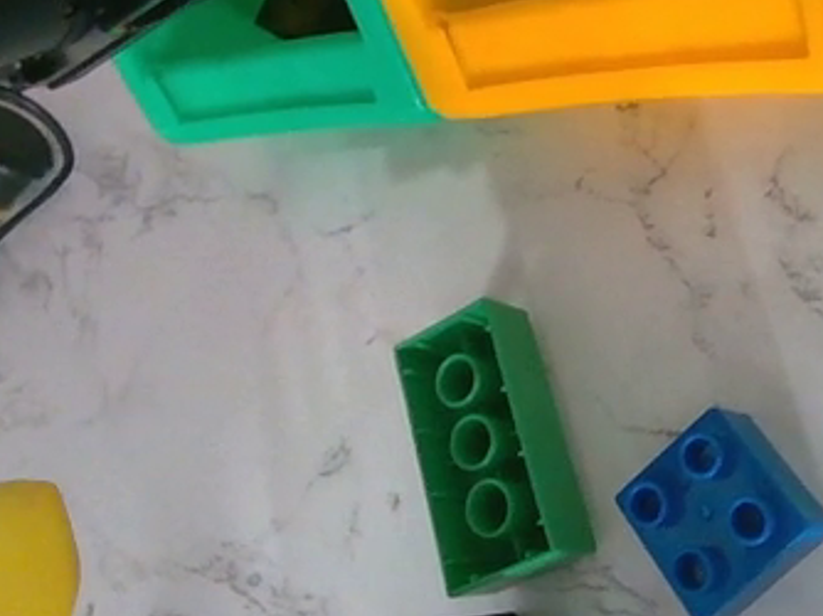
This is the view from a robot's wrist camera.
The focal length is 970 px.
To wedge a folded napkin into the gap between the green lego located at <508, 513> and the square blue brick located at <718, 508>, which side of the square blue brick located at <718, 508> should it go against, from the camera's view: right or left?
left
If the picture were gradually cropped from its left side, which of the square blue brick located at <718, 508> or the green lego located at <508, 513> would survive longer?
the square blue brick
